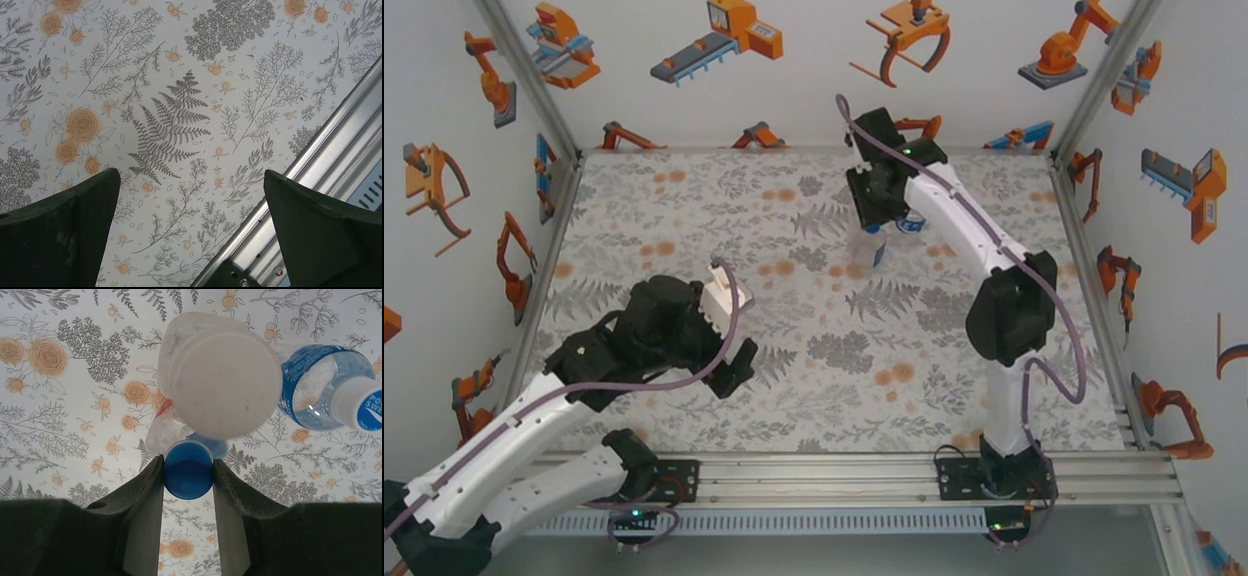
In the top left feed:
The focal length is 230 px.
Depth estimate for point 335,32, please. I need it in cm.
Along the camera's viewing axis, point 335,32 is 32.0 centimeters out.

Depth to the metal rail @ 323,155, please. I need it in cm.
In this image, the depth of the metal rail @ 323,155 is roughly 32.2 centimeters.

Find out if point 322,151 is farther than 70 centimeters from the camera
No

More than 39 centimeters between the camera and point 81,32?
No

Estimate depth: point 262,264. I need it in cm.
Point 262,264 appears at a camera distance of 32.4 centimeters.

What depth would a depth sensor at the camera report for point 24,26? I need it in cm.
From the lens, point 24,26 is about 31.1 centimeters away.

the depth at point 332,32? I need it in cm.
The distance between the camera and point 332,32 comes out to 31.9 centimeters.

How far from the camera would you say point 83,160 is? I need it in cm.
By my estimate, point 83,160 is 31.6 centimeters from the camera.

